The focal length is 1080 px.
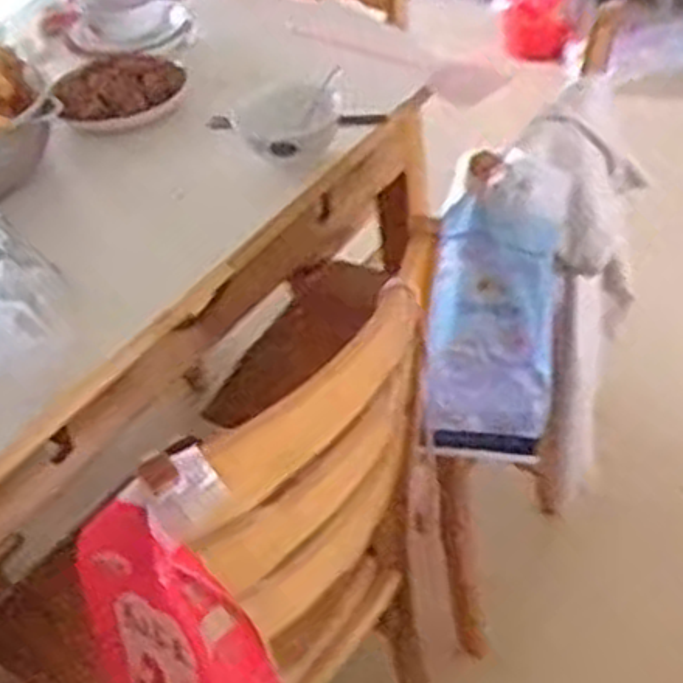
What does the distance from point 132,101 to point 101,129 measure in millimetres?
61

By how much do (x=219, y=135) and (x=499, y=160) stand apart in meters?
0.546

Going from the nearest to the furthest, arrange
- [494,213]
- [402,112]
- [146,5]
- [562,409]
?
[494,213] → [562,409] → [402,112] → [146,5]

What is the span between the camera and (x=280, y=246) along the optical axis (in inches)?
58.36

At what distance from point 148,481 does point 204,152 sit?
0.841 m

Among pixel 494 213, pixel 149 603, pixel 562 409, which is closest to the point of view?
pixel 149 603

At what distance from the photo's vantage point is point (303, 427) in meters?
0.906

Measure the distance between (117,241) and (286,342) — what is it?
15.60 inches

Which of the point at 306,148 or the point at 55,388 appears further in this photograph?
the point at 306,148

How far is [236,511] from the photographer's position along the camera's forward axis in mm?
901

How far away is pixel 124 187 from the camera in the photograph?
5.174ft

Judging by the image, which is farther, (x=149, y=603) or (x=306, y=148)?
(x=306, y=148)

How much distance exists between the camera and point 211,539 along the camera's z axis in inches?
35.86

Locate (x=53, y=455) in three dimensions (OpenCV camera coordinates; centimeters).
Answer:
(-33.0, 13.2, 124.6)

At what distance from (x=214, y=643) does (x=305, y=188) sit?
73.1 cm

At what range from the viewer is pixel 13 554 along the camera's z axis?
140.6 centimetres

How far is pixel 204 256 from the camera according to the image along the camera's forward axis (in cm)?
155.0

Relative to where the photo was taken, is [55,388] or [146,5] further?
[146,5]

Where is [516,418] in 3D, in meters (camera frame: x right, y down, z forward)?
(0.205, 0.091, 1.256)

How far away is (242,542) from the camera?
0.947 meters

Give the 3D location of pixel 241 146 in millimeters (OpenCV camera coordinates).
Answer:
(-134, -259, 1499)

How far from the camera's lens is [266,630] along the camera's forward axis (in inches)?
41.29

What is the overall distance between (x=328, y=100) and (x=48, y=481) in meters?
0.599
